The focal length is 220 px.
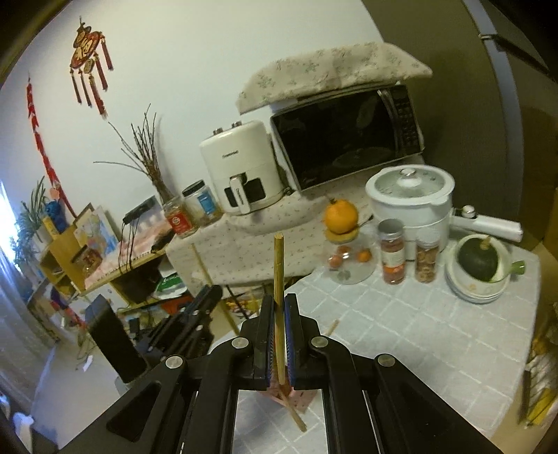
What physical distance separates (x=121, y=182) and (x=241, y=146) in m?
0.751

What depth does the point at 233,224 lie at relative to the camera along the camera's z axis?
73.3cm

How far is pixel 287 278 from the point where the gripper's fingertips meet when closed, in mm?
674

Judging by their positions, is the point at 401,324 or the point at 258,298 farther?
the point at 258,298

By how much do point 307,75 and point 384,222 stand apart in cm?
42.3

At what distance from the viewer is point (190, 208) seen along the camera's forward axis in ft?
2.436

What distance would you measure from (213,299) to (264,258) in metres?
0.554

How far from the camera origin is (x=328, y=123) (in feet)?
1.697

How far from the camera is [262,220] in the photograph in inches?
28.39

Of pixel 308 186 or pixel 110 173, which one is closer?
pixel 308 186

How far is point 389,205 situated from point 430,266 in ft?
0.541

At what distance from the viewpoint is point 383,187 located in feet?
1.562

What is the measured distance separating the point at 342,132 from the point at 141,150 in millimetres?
825

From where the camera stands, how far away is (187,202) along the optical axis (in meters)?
0.728

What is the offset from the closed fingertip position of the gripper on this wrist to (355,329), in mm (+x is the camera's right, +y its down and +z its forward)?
(156, 140, 278)

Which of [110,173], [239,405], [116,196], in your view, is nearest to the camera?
[239,405]

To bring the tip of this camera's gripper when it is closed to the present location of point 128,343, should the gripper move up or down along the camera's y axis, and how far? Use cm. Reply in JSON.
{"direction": "down", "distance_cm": 3.8}

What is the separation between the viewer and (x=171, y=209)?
71.1cm

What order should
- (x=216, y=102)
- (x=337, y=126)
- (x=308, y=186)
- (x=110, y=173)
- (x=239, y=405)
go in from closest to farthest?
(x=239, y=405) < (x=337, y=126) < (x=308, y=186) < (x=216, y=102) < (x=110, y=173)

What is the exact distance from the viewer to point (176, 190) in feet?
3.051

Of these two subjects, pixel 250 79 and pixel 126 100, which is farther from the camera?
pixel 126 100

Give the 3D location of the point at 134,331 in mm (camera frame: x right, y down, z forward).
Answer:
(-813, 481, 924)

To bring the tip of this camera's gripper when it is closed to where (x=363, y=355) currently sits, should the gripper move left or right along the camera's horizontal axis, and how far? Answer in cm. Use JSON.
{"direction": "right", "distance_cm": 15.9}

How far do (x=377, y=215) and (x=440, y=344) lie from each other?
1.081 feet

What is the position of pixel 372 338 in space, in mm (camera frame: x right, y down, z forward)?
(184, 187, 373)

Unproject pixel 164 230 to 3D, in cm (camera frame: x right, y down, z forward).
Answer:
(-52.3, -6.7, 86.5)

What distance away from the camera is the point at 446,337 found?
29.2 centimetres
